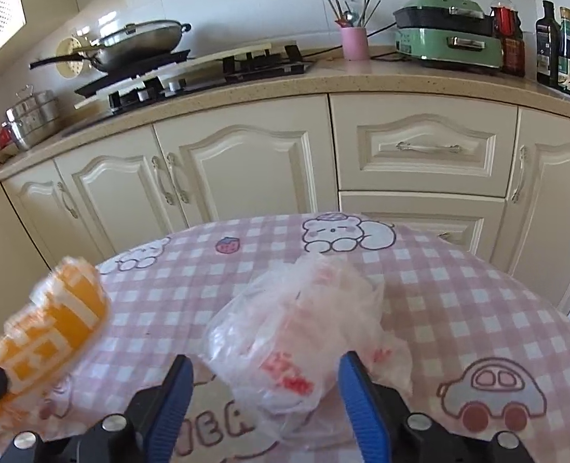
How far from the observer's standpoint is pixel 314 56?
0.962 meters

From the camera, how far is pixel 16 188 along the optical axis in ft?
2.854

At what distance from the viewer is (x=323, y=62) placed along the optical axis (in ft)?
2.776

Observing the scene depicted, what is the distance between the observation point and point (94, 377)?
6.84 inches

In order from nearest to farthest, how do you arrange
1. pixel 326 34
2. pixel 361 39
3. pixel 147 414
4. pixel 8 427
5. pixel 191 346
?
pixel 147 414 < pixel 8 427 < pixel 191 346 < pixel 361 39 < pixel 326 34

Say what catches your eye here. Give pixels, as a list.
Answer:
- clear bag (298, 327)

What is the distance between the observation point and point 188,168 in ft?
2.393

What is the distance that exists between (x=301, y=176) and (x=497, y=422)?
24.48 inches

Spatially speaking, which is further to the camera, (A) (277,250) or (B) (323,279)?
(A) (277,250)

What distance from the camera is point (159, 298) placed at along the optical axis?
9.06 inches

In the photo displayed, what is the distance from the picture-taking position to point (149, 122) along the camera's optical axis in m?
0.665

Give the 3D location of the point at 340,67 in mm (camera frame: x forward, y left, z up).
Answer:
(687, -136, 396)

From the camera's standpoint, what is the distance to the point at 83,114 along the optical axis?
124.7 centimetres

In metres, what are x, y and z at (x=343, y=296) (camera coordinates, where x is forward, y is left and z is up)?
(0.155, -0.029, -0.032)

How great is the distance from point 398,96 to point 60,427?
66.9 centimetres

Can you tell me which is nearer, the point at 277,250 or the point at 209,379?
the point at 209,379

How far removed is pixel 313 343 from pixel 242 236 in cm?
16.4

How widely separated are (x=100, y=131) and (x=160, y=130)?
183mm
